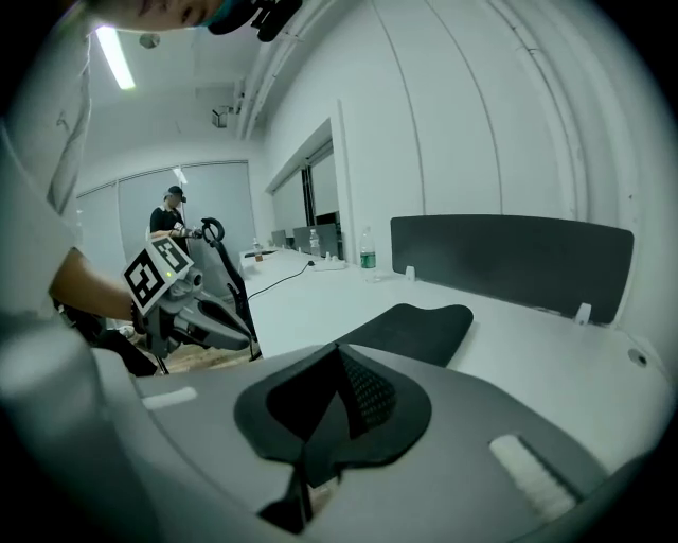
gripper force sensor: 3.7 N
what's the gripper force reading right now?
The gripper force sensor reads 3.7 N.
From this vantage point, how far off is the point at (x=198, y=274)?
18.8 centimeters.
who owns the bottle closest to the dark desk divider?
Can't tell from a photo.
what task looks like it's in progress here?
People seem to be handling hand-held gripper devices next to a long white desk, though the exact task isn't clear.
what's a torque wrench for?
It tightens a bolt or nut to a specific torque.
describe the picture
A fisheye view of a white office room with a long desk, dark divider panels, plastic bottles, a gripper device with black-and-white markers, and a person in a dark cap in the background.
Does the camera see the point at (x=249, y=235) from a shorter distance than the spot at (x=415, y=331)?
Nope.
